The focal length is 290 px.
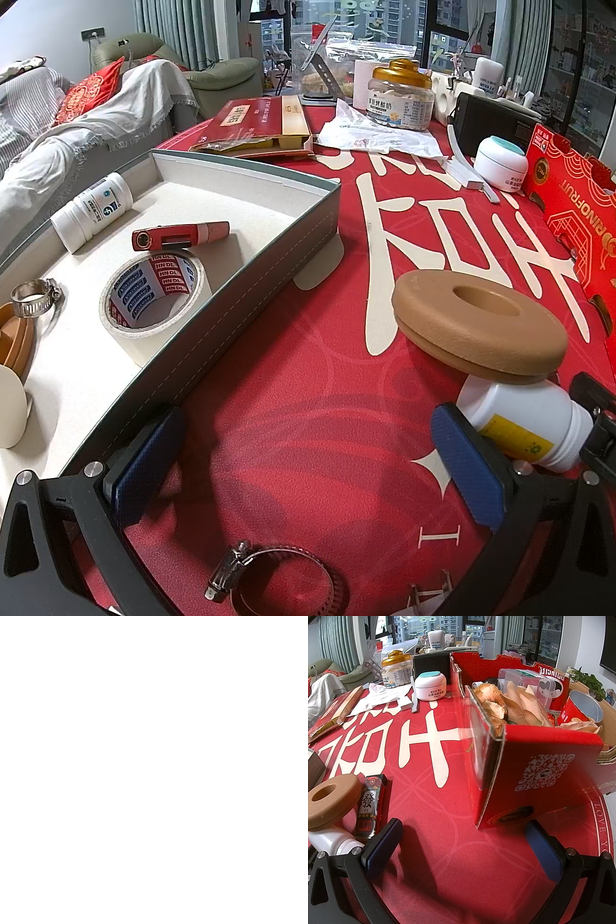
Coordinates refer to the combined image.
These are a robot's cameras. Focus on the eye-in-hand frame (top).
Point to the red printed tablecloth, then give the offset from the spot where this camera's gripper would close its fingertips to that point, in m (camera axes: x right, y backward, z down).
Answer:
[295, 427], offset (-0.004, 0.021, 0.005)

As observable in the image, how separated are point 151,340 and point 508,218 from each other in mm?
284

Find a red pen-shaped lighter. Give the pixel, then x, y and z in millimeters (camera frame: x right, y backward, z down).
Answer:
(179, 235), at (-53, -111, -31)

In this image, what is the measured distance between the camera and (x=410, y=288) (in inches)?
4.01

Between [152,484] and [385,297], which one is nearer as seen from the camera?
[152,484]

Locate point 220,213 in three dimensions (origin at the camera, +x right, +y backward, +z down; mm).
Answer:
(-63, -197, -69)

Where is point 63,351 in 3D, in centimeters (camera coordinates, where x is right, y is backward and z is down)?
(-14.1, -12.2, 2.3)

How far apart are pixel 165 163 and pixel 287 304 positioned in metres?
0.20

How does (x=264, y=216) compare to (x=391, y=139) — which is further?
(x=391, y=139)

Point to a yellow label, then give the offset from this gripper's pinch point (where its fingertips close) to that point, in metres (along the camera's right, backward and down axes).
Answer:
[515, 438], offset (0.073, 0.054, 0.003)

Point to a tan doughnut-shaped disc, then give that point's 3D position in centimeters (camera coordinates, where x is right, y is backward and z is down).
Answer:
[480,327], at (5.2, -7.8, 0.5)

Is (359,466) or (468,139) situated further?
(468,139)

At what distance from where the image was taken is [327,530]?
81 millimetres

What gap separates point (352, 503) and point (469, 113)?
0.40 metres

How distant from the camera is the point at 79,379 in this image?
0.371ft

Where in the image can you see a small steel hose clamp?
(35,296)

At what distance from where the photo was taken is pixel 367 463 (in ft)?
0.32

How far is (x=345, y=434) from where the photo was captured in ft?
0.34

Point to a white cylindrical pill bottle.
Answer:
(92, 211)

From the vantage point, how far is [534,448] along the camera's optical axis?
0.07 meters

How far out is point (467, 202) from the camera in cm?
22.3

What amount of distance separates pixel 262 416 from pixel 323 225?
0.341 ft

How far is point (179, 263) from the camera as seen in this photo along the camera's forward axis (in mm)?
124
